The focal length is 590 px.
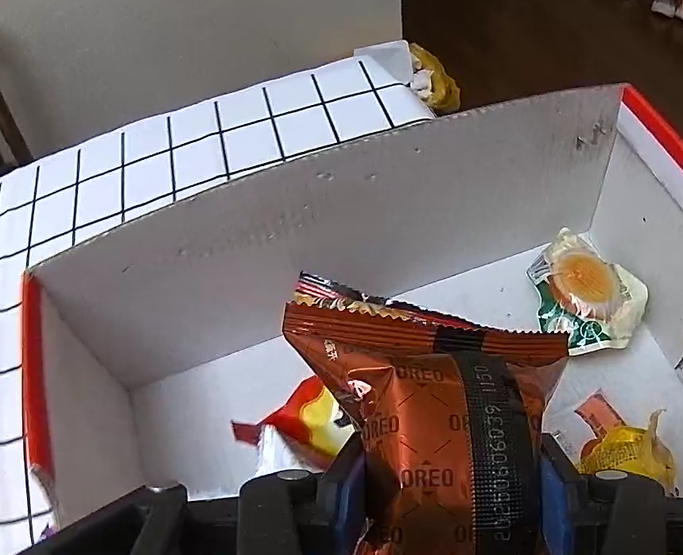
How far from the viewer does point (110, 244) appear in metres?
0.225

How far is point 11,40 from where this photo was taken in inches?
35.97

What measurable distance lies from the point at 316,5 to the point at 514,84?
726 millimetres

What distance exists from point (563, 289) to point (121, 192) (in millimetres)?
295

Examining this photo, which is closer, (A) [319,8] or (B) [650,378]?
(B) [650,378]

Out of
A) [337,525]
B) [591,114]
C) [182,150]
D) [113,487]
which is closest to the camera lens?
[337,525]

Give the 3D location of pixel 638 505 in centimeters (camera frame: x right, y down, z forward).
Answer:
(4.6, 3.6, 8.0)

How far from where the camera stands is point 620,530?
73 mm

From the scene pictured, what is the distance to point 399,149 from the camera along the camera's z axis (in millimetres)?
240

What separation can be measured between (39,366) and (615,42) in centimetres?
195.2

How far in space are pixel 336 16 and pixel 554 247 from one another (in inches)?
39.18

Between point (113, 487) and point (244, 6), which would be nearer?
point (113, 487)

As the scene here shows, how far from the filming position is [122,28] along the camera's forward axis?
992 millimetres

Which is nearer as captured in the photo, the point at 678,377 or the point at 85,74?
the point at 678,377

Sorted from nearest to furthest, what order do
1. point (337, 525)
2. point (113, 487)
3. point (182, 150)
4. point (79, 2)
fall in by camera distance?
point (337, 525) < point (113, 487) < point (182, 150) < point (79, 2)

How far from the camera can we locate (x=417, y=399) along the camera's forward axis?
12.6 cm

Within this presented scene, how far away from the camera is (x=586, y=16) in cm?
178.8

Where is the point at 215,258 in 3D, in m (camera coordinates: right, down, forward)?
(-0.054, -0.008, 0.251)

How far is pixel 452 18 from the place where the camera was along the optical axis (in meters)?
1.823

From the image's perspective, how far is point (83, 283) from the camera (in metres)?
0.234

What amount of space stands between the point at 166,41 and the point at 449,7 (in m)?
1.177

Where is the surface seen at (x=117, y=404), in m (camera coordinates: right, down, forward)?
(-0.112, 0.060, 0.274)

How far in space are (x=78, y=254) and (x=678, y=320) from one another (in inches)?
10.60
